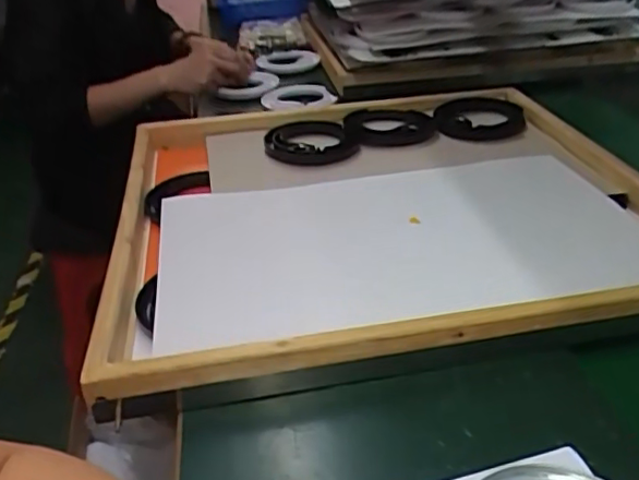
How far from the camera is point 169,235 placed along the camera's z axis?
0.841 meters

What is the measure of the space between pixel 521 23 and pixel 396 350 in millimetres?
699

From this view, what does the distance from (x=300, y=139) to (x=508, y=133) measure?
0.973ft

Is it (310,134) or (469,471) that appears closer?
(469,471)

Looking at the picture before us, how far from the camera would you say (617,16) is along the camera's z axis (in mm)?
1009

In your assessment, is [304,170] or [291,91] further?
[291,91]

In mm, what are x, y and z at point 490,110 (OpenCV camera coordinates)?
(258, -195, 930)

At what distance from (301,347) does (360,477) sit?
108 millimetres

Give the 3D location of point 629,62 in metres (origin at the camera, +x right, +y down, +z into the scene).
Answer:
(0.552, -0.316, 1.097)

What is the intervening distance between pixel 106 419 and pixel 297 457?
0.156 meters

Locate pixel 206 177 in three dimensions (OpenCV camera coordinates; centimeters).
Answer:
(-16.0, -8.9, 87.2)

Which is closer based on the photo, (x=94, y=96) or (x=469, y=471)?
(x=469, y=471)

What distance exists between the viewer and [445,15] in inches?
38.72

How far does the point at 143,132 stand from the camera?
921 millimetres

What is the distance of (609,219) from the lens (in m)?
0.732

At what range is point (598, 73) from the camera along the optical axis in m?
1.135

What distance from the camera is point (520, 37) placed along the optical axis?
1.012 m

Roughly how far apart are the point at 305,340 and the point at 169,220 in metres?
0.391

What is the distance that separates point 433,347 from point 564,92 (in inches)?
34.11

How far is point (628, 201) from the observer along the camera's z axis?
722 mm

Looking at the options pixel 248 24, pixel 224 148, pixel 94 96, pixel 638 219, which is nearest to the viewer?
pixel 638 219

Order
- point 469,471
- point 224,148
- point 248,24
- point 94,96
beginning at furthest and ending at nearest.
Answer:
point 248,24, point 94,96, point 224,148, point 469,471

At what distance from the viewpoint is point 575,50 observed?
3.487 ft
